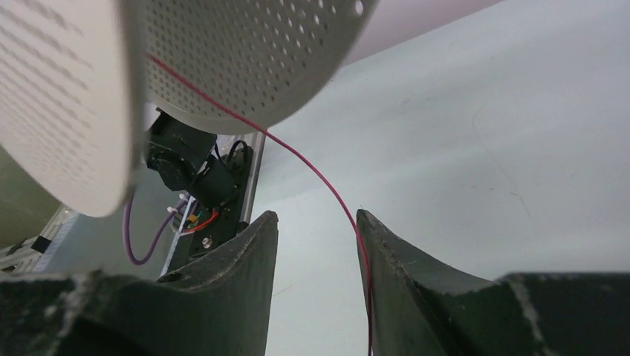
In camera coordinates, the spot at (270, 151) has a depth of fifty-two centimetres.
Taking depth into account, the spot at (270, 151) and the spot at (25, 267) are fifty-seven centimetres apart.
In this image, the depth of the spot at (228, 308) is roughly six centimetres.
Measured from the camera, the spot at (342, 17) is nine centimetres away.
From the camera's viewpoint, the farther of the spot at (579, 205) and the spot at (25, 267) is the spot at (25, 267).
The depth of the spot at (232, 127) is fourteen centimetres.
